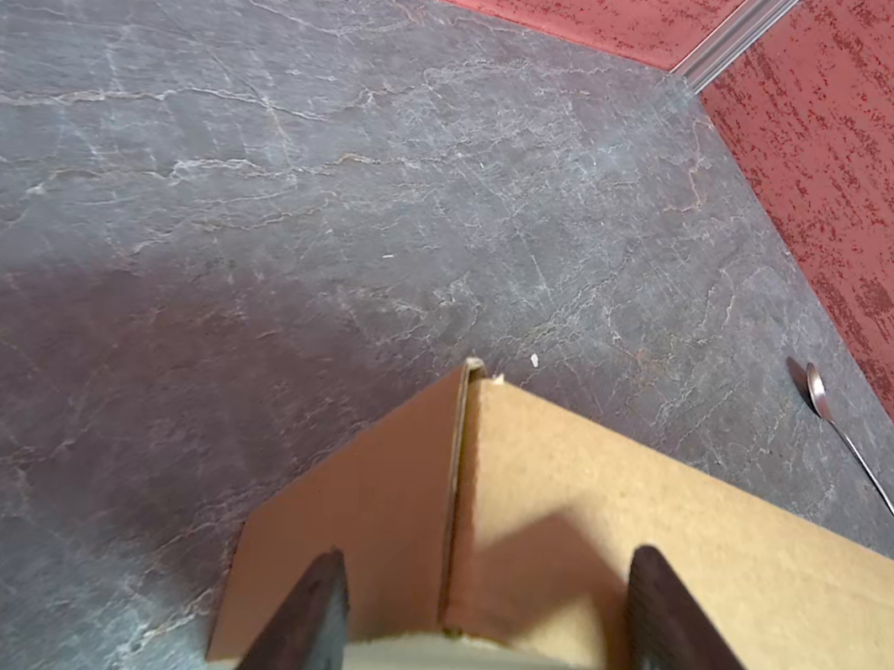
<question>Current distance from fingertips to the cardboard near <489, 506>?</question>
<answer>1.6 cm</answer>
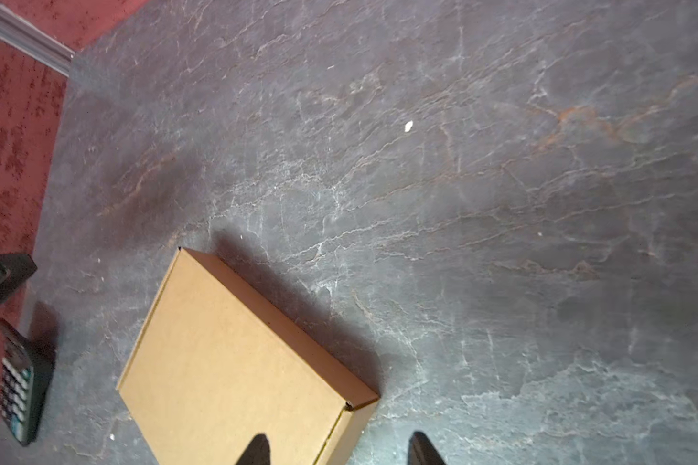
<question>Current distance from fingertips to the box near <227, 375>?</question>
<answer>15.6 cm</answer>
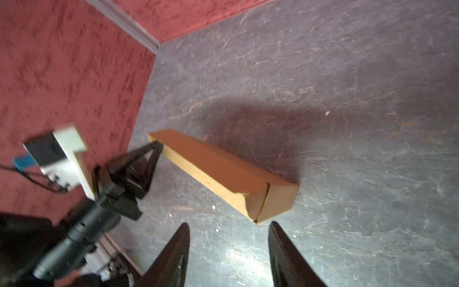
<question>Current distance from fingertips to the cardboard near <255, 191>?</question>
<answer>5.8 cm</answer>
